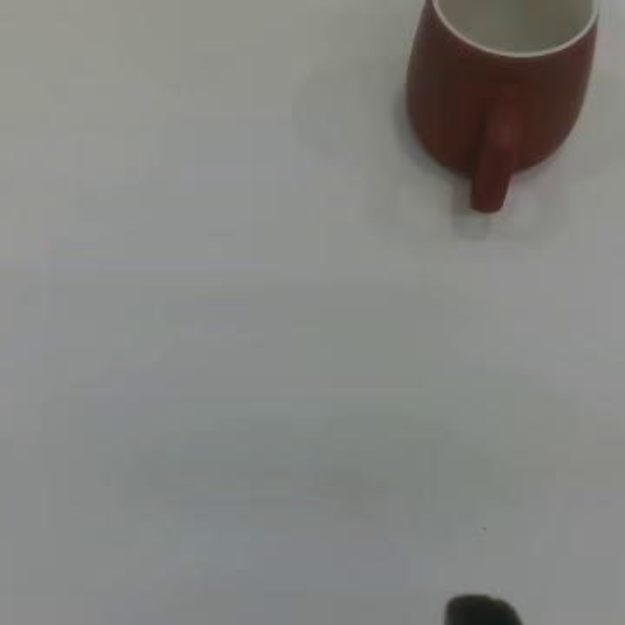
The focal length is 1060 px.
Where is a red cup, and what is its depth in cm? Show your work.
Pixel: (497, 70)
Edges: (407, 106), (580, 106)
Size in the image = 580 - 407 = 173 px
Physical size ≈ 8.5 cm
Depth = focal length · physical size / size in the image = 1060 · 8.5 / 173 = 52.1 cm
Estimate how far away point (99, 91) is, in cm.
56.5
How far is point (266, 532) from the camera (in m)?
0.46
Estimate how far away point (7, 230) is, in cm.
53.0
